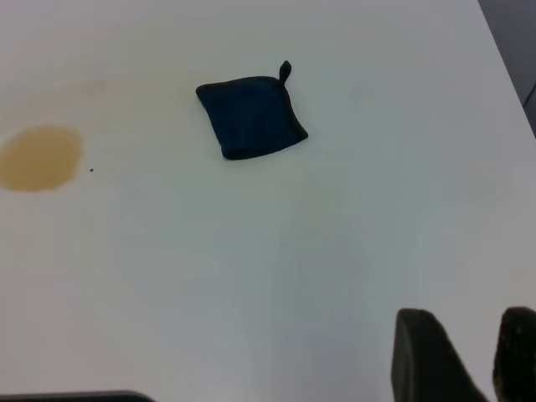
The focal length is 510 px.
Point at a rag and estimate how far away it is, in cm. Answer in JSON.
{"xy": [250, 117], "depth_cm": 61.3}
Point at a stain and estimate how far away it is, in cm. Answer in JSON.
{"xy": [41, 156], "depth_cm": 59.2}
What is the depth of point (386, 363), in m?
0.464
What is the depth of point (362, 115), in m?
0.623
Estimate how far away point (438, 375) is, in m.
0.093
